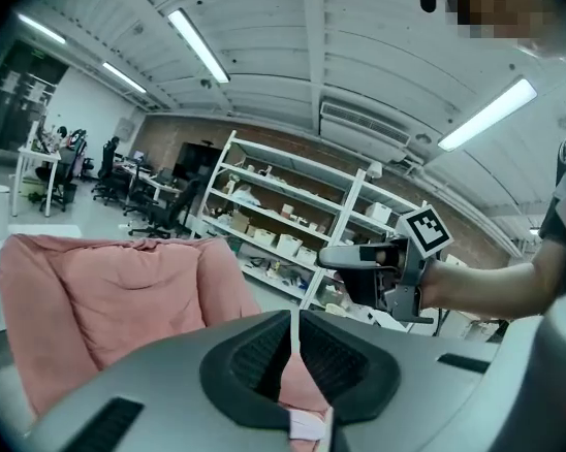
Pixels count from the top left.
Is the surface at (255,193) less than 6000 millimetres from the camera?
Yes.
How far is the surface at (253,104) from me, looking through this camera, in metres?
3.320 metres.
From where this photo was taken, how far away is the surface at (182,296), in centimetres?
47.2 centimetres.
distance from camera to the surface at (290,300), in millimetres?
2459 millimetres.
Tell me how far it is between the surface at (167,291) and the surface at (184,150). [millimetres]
4001 millimetres.
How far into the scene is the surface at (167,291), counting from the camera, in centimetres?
42.4 centimetres.
